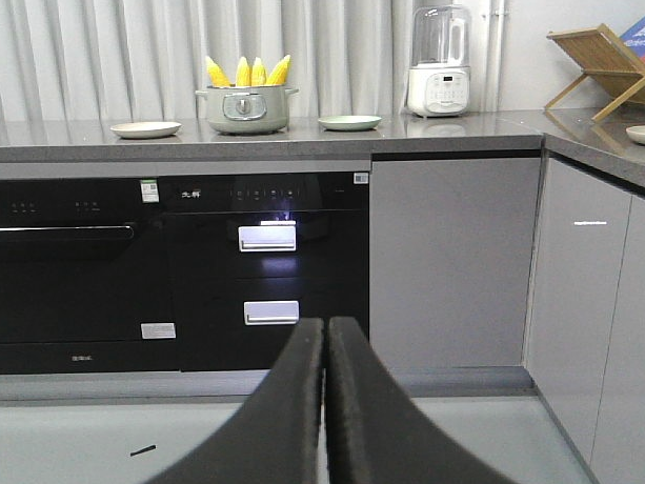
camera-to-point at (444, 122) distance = 1.7 m
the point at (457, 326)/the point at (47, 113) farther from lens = the point at (47, 113)
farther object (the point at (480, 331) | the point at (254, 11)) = the point at (254, 11)
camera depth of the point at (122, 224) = 1.5 m
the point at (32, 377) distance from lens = 1.7 m
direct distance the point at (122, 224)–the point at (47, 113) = 0.9 m
